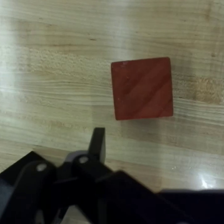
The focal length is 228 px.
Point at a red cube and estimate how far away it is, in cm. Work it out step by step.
Location: (142, 88)
Opposite edges: (112, 91), (172, 86)
Size in pixels = √((172 - 112)² + (91 - 86)²) = 60 px
Actual size ≈ 4.8 cm
Depth = focal length × actual size / size in pixels = 228 × 4.8 / 60 = 18.2 cm
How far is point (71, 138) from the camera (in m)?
0.251
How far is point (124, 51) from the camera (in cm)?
23.5
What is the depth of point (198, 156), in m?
0.246
